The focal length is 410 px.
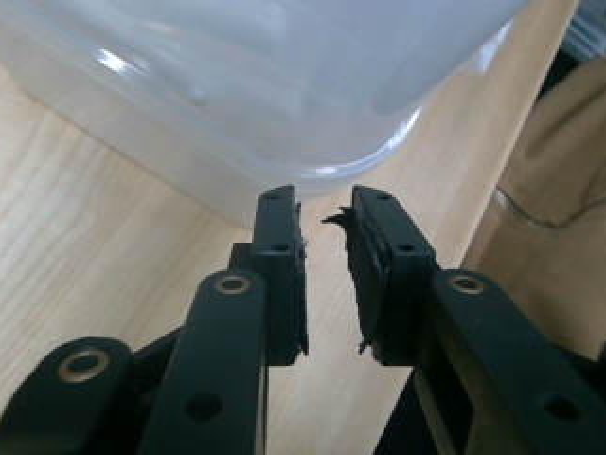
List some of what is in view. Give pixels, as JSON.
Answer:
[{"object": "box", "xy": [271, 105]}]

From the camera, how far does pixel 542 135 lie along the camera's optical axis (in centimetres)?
31.7

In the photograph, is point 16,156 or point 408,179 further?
point 408,179

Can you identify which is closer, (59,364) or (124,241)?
(59,364)

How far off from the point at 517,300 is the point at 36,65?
0.914 ft

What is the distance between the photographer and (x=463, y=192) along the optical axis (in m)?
0.256

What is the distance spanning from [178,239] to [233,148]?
10.2 cm

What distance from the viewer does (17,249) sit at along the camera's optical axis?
19.4cm

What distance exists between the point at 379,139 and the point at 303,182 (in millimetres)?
40

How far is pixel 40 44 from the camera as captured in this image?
119mm

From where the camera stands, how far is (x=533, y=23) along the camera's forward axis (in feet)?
0.963

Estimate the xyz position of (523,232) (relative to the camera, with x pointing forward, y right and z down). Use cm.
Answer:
(29.2, 15.6, 0.3)

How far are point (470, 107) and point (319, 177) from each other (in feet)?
0.647

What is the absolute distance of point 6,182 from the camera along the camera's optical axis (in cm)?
19.8

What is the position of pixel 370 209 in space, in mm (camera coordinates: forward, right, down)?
(101, 16, -4)

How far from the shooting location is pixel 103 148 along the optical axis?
0.694ft

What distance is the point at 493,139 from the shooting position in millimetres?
268
